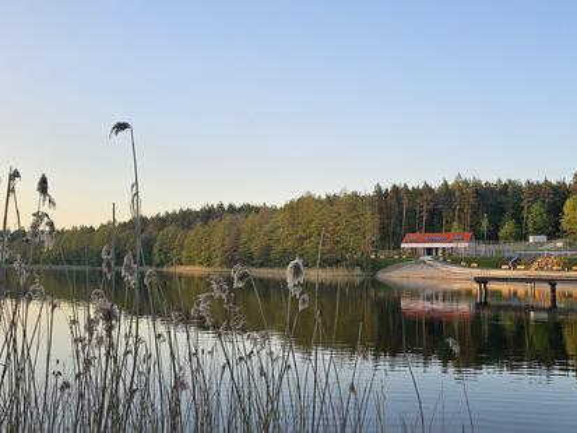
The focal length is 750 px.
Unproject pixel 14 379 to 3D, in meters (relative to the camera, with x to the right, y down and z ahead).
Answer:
(-1.72, 1.03, 4.89)

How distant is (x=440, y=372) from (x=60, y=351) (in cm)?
946

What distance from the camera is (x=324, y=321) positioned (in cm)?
2986

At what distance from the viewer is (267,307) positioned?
3637 centimetres

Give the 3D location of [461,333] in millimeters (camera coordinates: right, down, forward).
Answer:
(6226, 4200, 26472)

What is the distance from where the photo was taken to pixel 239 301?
4134 cm

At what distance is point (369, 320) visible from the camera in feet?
101

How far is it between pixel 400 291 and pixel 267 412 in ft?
156

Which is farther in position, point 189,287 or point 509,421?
point 189,287

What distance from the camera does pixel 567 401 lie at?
592 inches

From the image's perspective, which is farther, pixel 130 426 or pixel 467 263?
pixel 467 263

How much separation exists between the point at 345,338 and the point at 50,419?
19.1m

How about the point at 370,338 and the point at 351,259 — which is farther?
the point at 351,259

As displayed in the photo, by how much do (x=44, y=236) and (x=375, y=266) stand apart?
7291 cm

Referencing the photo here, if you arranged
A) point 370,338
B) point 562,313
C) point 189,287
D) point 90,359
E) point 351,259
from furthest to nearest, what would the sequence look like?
point 351,259
point 189,287
point 562,313
point 370,338
point 90,359

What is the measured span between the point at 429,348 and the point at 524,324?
8.51 m

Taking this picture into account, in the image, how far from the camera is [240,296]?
45910 millimetres

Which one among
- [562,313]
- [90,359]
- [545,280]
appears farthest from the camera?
[545,280]

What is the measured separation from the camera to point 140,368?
19.0 feet

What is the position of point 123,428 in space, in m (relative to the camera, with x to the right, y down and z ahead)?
(-1.06, 1.37, 4.96)

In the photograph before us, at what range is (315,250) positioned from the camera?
3023 inches

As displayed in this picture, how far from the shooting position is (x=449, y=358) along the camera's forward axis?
2046 cm

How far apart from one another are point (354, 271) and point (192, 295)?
38.2m
